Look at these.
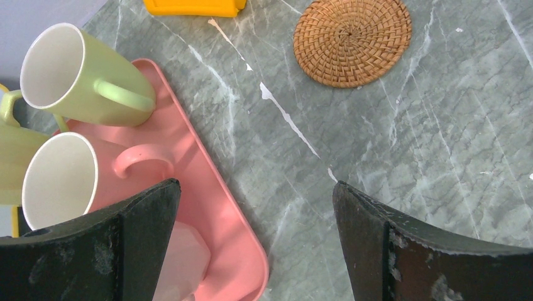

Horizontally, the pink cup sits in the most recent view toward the left.
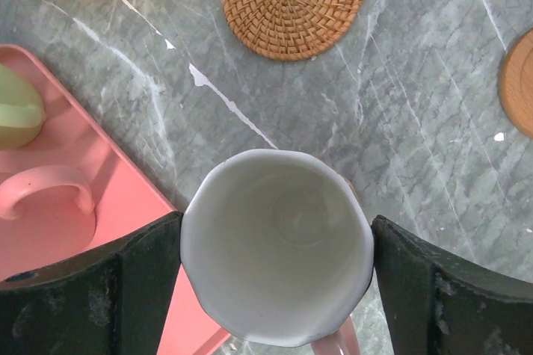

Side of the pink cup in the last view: left.
